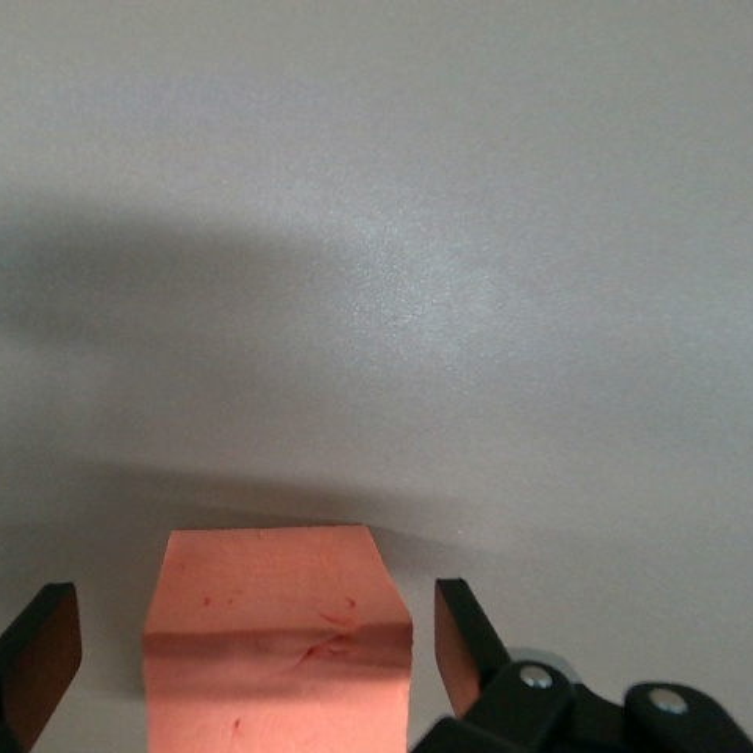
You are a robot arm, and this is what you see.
Input: How far do I need to slide sideways to line up with the orange block at column 280, row 639 (millimetres)? A rough figure will do.
Output: 6 mm to the right
